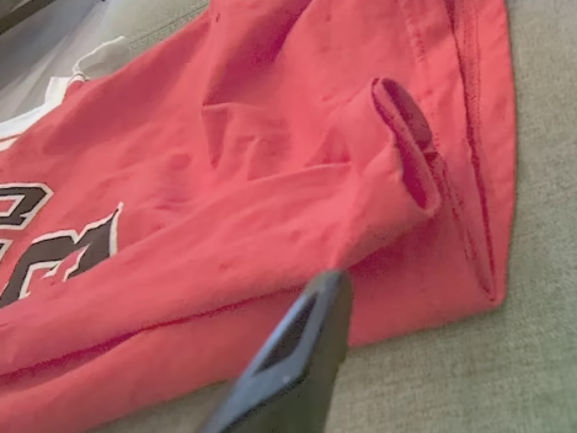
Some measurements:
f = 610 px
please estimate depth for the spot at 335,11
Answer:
24.0 cm
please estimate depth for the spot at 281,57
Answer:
24.8 cm
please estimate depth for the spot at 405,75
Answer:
21.4 cm
